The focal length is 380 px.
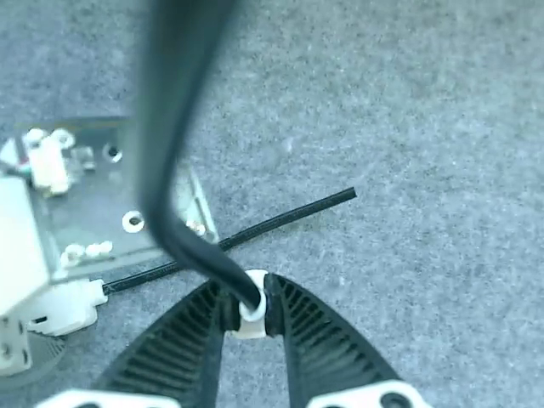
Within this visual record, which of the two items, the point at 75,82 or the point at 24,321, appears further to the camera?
the point at 75,82

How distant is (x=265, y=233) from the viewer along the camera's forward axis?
0.629 feet

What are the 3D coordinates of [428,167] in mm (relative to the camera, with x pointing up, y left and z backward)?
(19, -76, -198)

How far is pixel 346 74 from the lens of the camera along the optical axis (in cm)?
20.3

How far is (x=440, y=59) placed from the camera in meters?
0.21

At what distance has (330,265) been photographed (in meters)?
0.19

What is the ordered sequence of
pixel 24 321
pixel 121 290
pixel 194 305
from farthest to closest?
pixel 121 290 → pixel 24 321 → pixel 194 305

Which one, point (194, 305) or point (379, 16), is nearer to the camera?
point (194, 305)

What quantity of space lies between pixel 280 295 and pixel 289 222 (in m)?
0.08

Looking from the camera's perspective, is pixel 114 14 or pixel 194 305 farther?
pixel 114 14

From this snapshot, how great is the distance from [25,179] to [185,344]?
0.209ft

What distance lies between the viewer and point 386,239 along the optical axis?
193mm

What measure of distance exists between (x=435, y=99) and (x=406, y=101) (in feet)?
0.05

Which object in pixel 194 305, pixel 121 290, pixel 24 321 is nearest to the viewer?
pixel 194 305

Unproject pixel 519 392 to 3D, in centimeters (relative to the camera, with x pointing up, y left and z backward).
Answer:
(-9.2, -11.7, -18.7)

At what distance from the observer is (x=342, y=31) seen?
206 millimetres

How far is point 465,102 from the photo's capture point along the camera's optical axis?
20.3cm

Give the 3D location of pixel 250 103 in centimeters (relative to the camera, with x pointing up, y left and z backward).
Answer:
(5.3, 1.6, -20.0)

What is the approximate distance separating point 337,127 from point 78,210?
0.13 meters

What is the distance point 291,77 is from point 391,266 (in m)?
0.11

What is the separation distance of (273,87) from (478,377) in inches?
7.00

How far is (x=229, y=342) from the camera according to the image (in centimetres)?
18.6

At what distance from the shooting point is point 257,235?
0.19 metres
